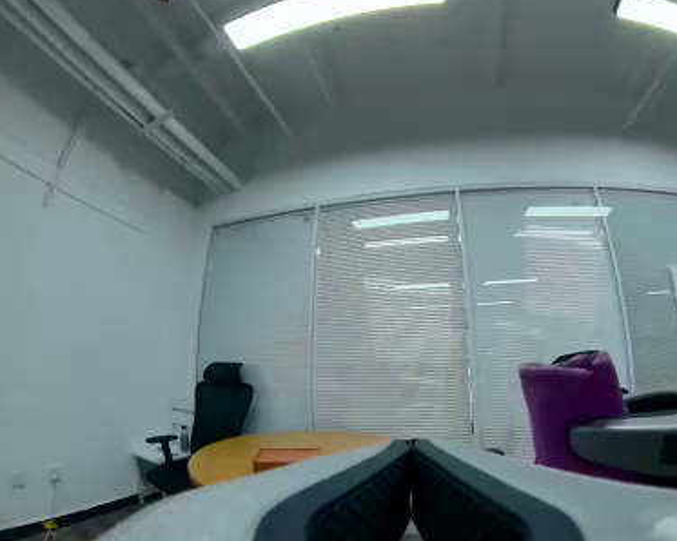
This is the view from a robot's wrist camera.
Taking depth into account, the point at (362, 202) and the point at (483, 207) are 0.96 m apart.
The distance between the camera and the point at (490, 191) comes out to 1.88 m.
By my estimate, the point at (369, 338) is 1.85 m from the camera.
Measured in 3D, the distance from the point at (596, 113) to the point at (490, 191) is 1.56 m.
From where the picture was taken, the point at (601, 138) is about 1.65 m away.
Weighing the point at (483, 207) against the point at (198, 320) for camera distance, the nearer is the point at (483, 207).
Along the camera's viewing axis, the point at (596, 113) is 1.74 m out.
